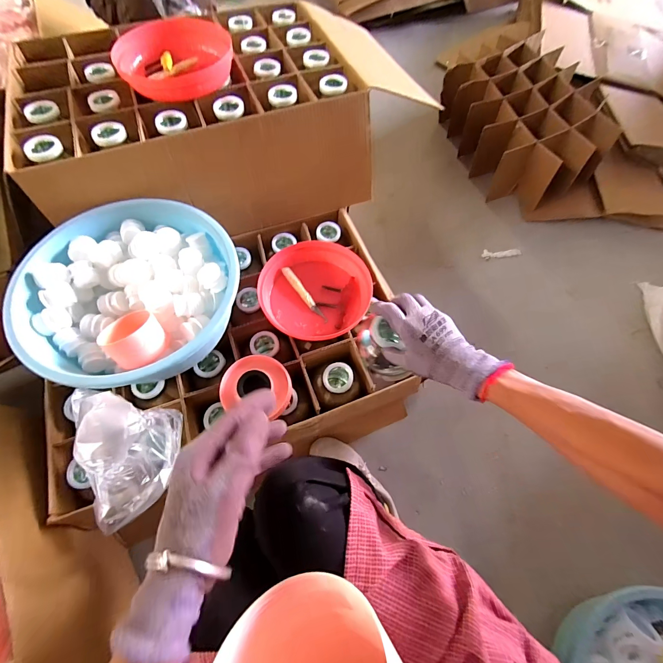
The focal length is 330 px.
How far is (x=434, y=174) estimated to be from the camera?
1.40 m

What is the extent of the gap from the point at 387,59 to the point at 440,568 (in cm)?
112.4

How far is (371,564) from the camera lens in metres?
0.29

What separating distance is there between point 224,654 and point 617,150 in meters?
1.90

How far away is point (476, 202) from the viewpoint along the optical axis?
4.219 ft

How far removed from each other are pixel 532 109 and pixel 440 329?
4.328 ft

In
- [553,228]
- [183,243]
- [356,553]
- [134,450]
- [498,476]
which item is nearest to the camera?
[356,553]

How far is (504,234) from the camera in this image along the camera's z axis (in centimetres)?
129.4

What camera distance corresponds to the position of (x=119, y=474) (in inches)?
16.80

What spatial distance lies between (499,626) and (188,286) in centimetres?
63.7

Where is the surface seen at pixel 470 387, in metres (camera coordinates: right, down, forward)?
(0.158, 0.064, 0.371)

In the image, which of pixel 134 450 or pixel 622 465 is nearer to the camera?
pixel 622 465

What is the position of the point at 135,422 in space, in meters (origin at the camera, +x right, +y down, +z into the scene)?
(-0.263, 0.121, 0.439)

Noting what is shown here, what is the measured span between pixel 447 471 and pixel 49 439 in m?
0.82

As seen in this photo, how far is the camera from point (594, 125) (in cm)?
116.5

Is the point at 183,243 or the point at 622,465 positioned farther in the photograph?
the point at 183,243

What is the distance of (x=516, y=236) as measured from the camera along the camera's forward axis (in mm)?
1277

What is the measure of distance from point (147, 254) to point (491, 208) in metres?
1.19

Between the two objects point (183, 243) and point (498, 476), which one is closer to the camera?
point (183, 243)

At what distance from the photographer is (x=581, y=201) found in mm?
1223

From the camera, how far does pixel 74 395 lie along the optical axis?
47.1 centimetres

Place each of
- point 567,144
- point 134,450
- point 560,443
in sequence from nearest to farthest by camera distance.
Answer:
point 560,443 < point 134,450 < point 567,144

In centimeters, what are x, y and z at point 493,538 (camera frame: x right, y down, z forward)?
(37.6, 48.1, 75.9)
